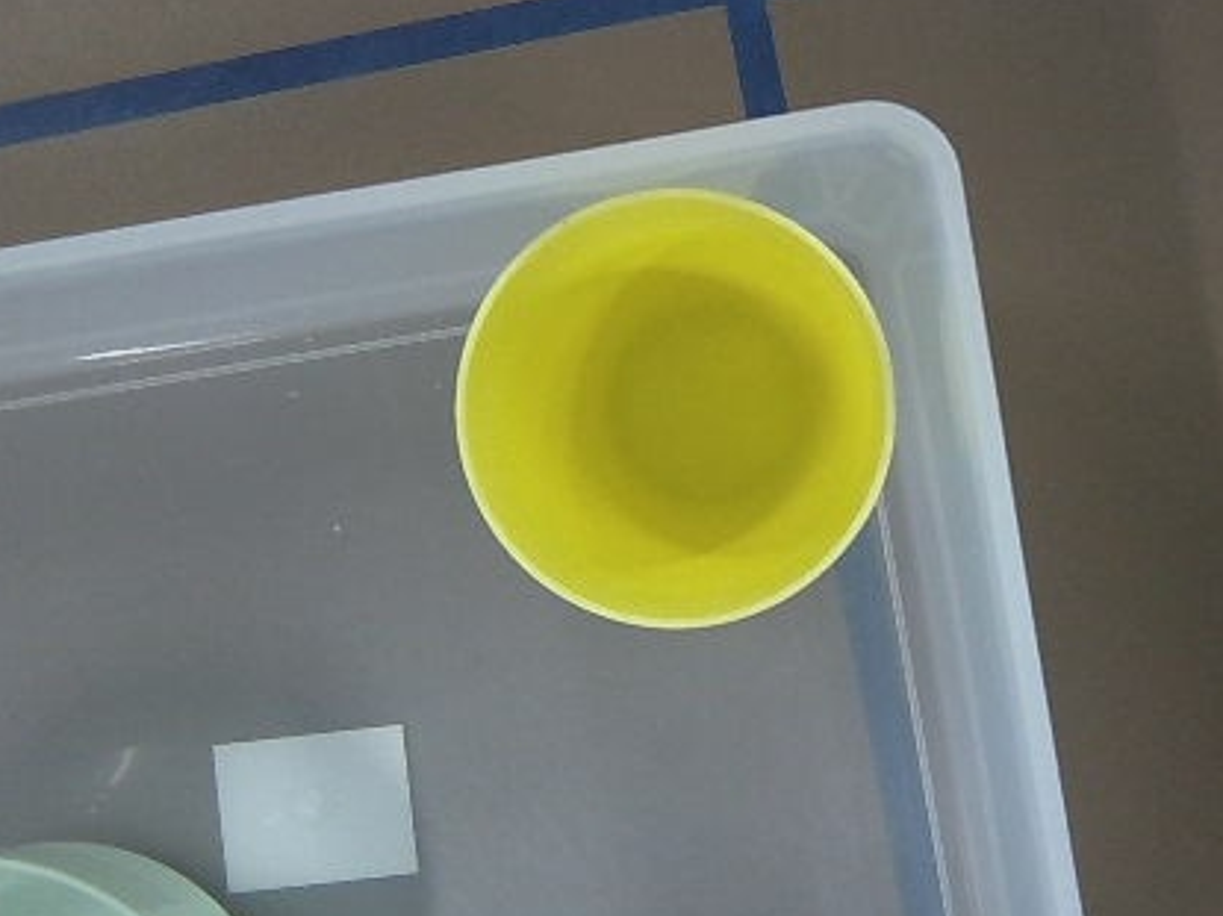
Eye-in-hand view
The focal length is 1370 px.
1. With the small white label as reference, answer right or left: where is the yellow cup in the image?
right
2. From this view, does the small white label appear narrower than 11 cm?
yes
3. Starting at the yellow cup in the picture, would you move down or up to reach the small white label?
down
